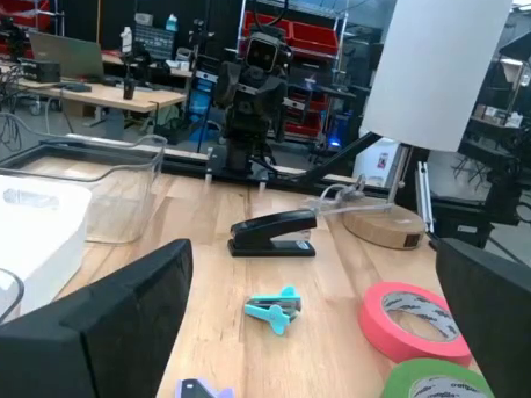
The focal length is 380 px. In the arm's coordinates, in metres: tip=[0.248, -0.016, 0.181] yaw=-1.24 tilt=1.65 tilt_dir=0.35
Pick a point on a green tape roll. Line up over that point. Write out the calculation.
Green tape roll: pixel (424, 378)
Going straight down, the gripper lands: below the image
Offset right in the image ≈ 0.141 m
Offset up in the image ≈ 0.160 m
Image right, in the arm's axes = (cos(yaw), sin(yaw)) = (cos(-1.24), sin(-1.24)) = (0.325, -0.946)
Image up, in the arm's axes = (-sin(yaw), cos(yaw)) = (0.946, 0.325)
Move = offset right × image right + offset up × image up = 0.141 × (0.325, -0.946) + 0.160 × (0.946, 0.325) = (0.197, -0.081) m
Target = tip + move = (0.248, -0.016) + (0.197, -0.081) = (0.445, -0.097) m
Length of the move = √(0.197² + (-0.081)²) = 0.213 m
Lined up before moving (within 0.02 m)? 0.213 ≥ 0.02, so no
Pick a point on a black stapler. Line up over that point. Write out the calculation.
Black stapler: pixel (254, 231)
Going straight down, the gripper lands: below the image
Offset right in the image ≈ -0.025 m
Offset up in the image ≈ 0.359 m
Image right, in the arm's axes = (cos(yaw), sin(yaw)) = (cos(-1.24), sin(-1.24)) = (0.325, -0.946)
Image up, in the arm's axes = (-sin(yaw), cos(yaw)) = (0.946, 0.325)
Move = offset right × image right + offset up × image up = -0.025 × (0.325, -0.946) + 0.359 × (0.946, 0.325) = (0.331, 0.140) m
Target = tip + move = (0.248, -0.016) + (0.331, 0.140) = (0.579, 0.124) m
Length of the move = √(0.331² + 0.140²) = 0.359 m
Lined up before moving (within 0.02 m)? 0.359 ≥ 0.02, so no
